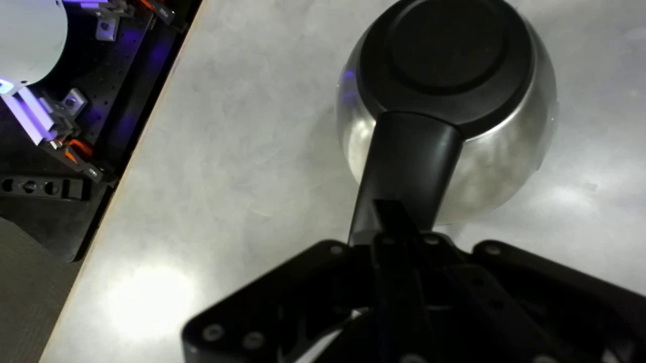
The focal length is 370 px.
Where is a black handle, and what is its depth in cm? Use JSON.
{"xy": [412, 157], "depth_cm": 17.5}
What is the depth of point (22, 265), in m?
1.51
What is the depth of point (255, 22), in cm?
46.5
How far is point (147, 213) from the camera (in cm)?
48.8
